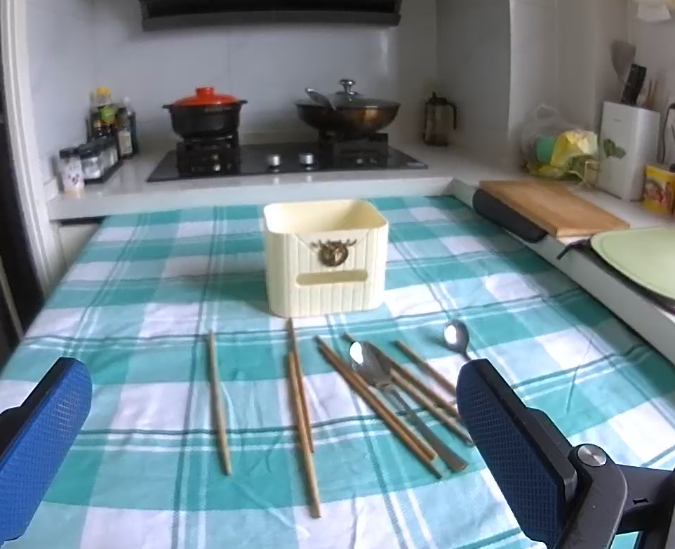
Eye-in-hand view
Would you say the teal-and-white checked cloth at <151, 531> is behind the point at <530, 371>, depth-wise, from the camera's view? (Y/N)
N
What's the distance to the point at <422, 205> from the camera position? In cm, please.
103.3cm, roughly.
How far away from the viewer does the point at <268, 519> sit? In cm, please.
Roughly 31.2cm.
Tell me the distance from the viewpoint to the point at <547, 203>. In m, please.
Around 0.840m.
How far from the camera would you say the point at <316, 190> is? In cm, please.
Approximately 101.0cm.
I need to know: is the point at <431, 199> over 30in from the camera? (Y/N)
Y
